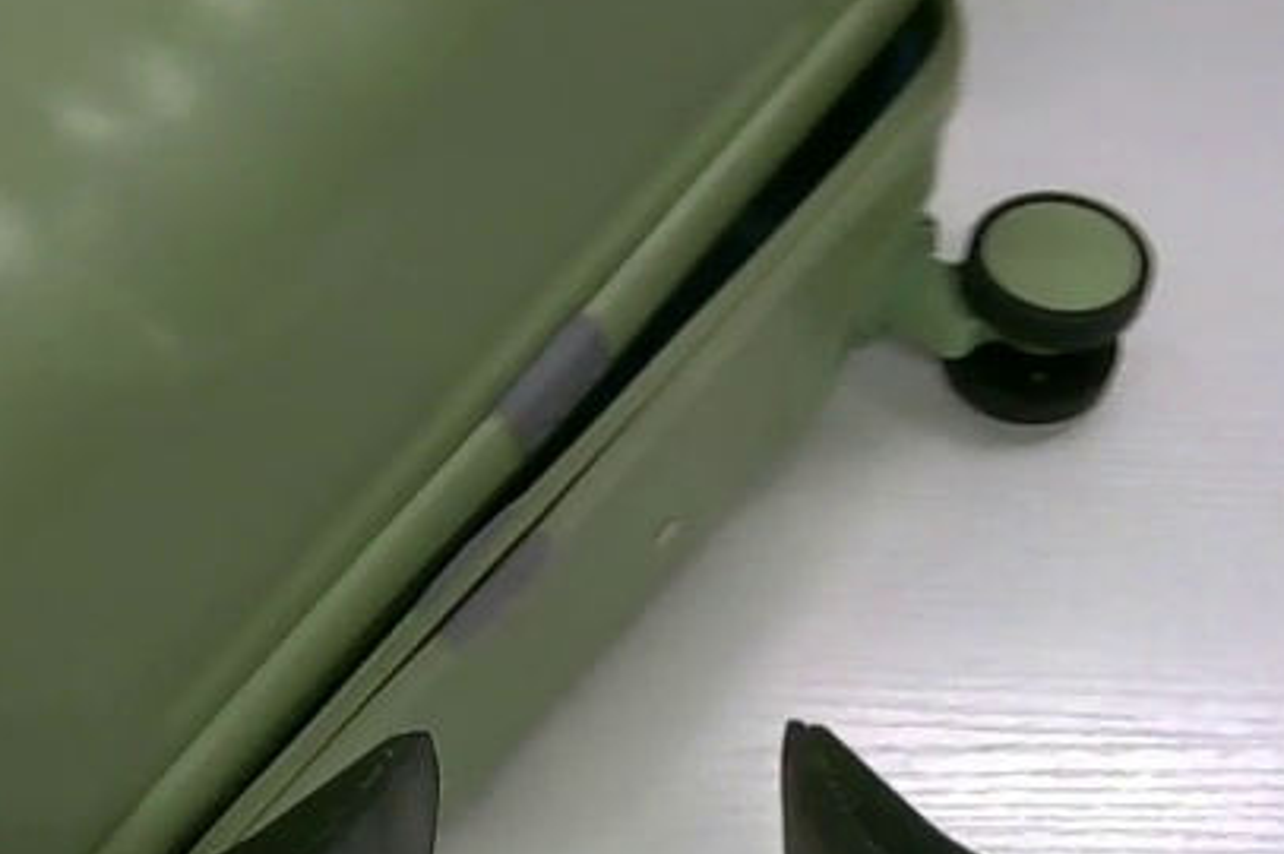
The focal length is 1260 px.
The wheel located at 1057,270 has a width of 5.0 centimetres.
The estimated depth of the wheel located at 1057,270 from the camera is 36.5 centimetres.
